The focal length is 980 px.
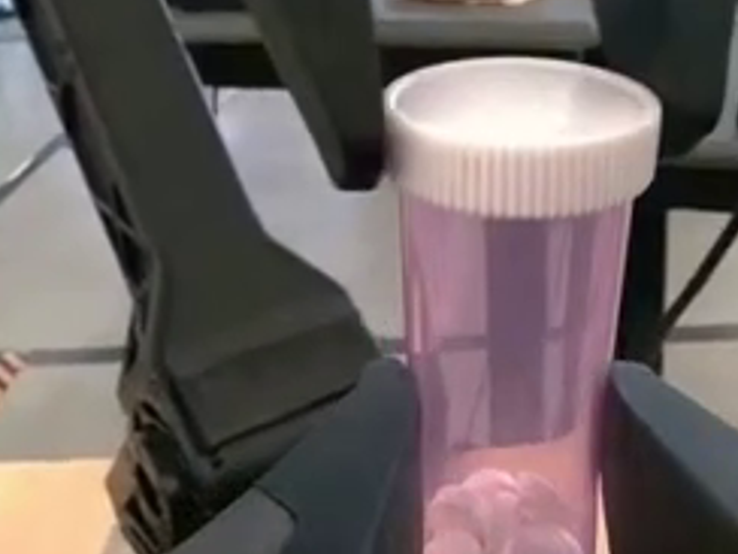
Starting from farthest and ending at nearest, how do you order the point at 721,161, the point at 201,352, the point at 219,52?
1. the point at 219,52
2. the point at 721,161
3. the point at 201,352

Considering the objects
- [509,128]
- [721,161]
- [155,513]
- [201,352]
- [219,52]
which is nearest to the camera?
[509,128]

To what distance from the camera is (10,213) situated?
126.63 inches

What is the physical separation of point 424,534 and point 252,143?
3.628m

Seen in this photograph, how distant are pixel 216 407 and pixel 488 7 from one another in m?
0.627

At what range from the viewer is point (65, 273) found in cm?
278.3

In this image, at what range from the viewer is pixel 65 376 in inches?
90.25

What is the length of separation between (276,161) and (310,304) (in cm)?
322.3

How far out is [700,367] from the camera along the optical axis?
2104 mm

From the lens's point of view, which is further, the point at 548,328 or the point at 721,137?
the point at 721,137

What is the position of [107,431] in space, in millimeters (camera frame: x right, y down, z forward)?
(-541, 319, 2070)

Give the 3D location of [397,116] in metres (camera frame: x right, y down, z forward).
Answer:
(0.003, -0.014, 0.088)

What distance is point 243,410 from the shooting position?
0.944ft

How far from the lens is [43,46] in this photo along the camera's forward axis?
0.328 m

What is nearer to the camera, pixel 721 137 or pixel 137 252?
pixel 137 252

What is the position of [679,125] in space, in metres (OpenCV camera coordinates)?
(0.030, -0.014, 0.092)

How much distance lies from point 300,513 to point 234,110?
4103mm

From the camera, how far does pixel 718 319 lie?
2.280 m

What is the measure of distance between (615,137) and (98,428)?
6.952 feet

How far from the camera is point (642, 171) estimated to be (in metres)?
0.086

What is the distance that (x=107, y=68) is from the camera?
1.016 ft

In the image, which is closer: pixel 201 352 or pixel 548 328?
pixel 548 328

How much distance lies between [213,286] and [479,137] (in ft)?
0.736
